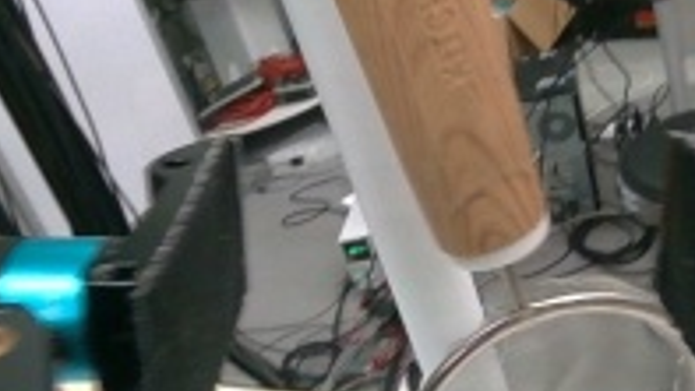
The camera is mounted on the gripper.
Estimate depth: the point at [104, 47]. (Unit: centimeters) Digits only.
235.5
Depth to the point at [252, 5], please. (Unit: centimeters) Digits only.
297.4
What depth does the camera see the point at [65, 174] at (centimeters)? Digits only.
142.3
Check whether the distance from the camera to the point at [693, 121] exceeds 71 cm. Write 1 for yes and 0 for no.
1
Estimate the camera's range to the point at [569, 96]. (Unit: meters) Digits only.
1.622
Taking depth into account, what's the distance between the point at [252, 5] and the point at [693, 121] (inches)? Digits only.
83.9
